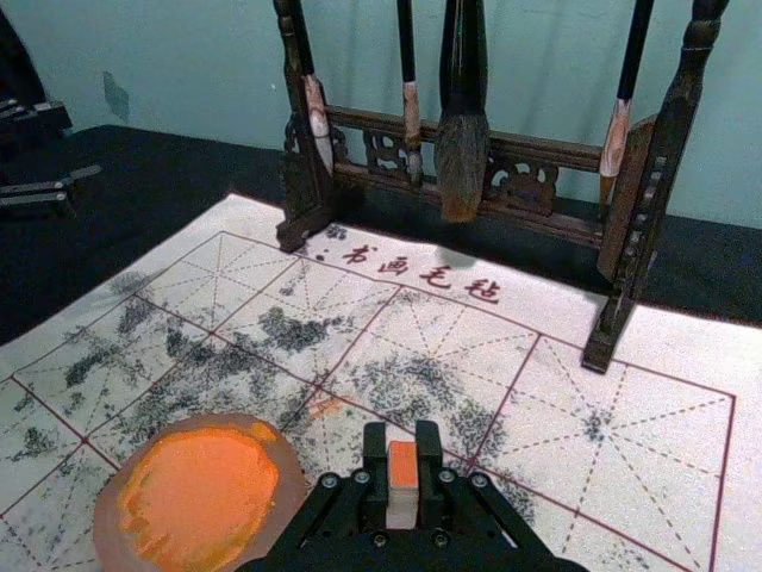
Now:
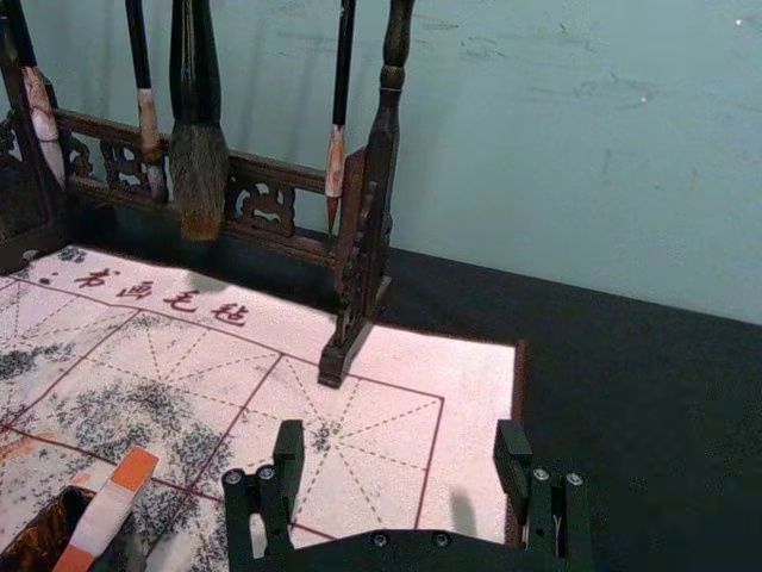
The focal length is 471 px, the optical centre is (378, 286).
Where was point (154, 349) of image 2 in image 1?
[419, 325]
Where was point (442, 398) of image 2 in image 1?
[733, 396]
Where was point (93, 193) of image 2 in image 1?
[355, 179]
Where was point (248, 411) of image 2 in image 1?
[515, 392]
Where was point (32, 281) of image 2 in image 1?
[311, 258]
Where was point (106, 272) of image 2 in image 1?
[366, 248]
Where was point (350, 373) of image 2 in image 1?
[616, 359]
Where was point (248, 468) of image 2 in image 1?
[524, 450]
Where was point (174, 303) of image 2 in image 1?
[429, 279]
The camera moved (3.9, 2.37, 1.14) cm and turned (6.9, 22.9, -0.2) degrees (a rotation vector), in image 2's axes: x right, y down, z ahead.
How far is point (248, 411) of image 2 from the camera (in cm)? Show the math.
In image 1: (515, 392)
Lens distortion: small
Without the rotation = (515, 392) rotated by (-6.9, -22.9, 0.2) degrees = (323, 450)
Parallax in x = 323 - 248 = 75 px
Pixels from centre = 323 - 378 = -55 px
Depth = (focal length · move right - pixels from centre · move ahead) / parallax = (471 · 3.9 - (-55) · 1.14) / 75 = (1836.9 - (-62.7)) / 75 = 1899.6 / 75 = 25.3 cm
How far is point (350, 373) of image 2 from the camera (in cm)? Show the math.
In image 1: (616, 359)
Lens distortion: small
Without the rotation = (616, 359) rotated by (-6.9, -22.9, 0.2) degrees = (413, 408)
Parallax in x = 413 - 350 = 63 px
Pixels from centre = 413 - 378 = 35 px
Depth = (focal length · move right - pixels from centre · move ahead) / parallax = (471 · 3.9 - 35 · 1.14) / 63 = (1836.9 - 39.9) / 63 = 1797 / 63 = 28.5 cm
